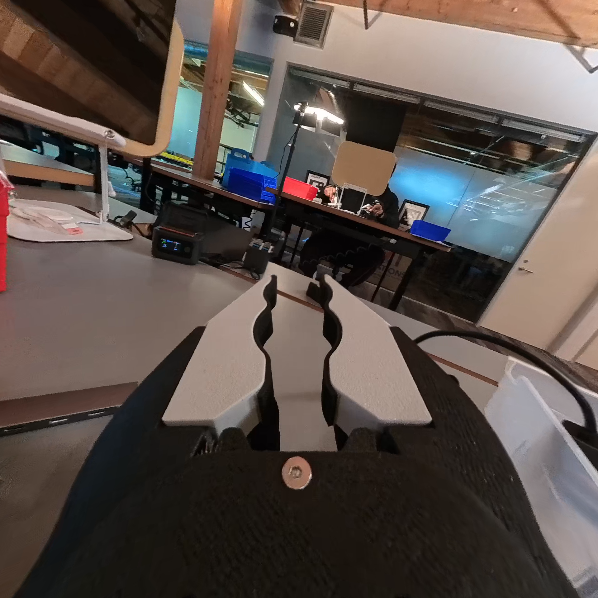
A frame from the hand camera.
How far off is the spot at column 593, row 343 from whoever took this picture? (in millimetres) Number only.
3203
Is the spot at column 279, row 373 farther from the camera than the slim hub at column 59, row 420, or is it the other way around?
spot at column 279, row 373
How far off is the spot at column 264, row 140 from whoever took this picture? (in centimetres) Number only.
367.5
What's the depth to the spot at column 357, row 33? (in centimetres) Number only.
304.3
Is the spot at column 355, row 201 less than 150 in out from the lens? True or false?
True
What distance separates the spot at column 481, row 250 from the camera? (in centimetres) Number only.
334.8
